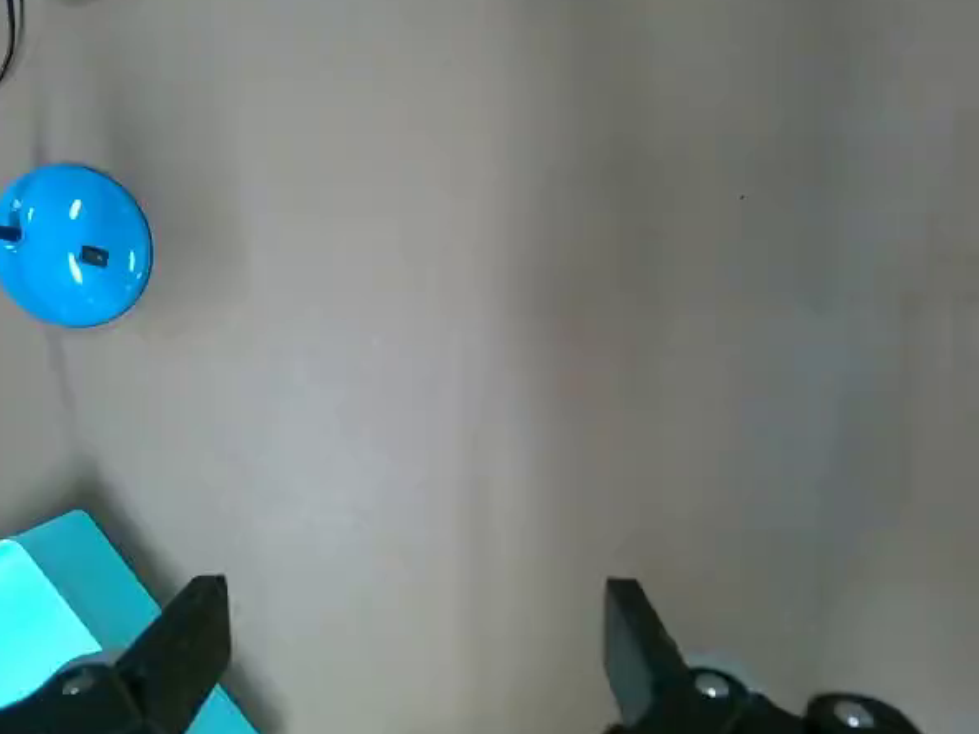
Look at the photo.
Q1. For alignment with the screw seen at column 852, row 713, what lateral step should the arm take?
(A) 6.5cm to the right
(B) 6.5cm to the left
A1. A

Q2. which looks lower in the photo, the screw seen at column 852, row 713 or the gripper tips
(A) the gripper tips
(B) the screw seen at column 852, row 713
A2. B

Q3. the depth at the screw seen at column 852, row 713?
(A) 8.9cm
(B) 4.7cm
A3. A

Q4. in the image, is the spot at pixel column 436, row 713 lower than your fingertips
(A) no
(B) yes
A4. B

